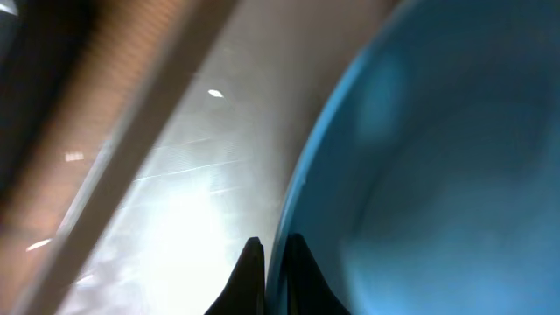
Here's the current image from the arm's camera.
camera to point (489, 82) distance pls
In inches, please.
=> approx. 4.1 in
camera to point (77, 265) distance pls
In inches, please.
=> approx. 5.6 in
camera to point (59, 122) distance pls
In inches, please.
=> approx. 5.2 in
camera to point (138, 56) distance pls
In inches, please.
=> approx. 5.0 in
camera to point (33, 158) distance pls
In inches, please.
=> approx. 5.2 in
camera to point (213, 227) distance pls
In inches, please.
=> approx. 5.4 in
